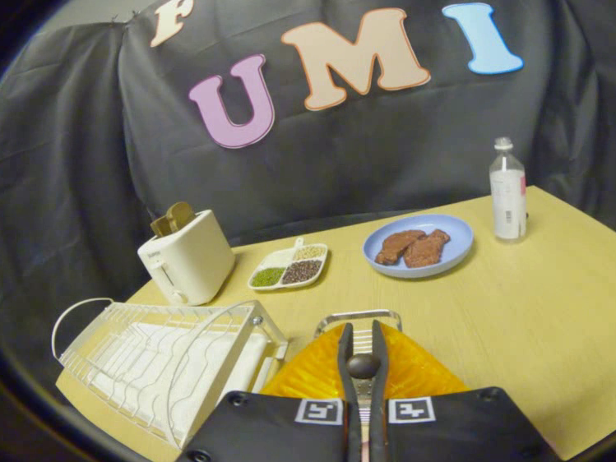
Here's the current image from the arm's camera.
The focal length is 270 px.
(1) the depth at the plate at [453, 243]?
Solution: 40.6 centimetres
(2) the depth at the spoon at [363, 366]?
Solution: 9.9 centimetres
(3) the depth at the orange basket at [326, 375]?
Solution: 9.4 centimetres
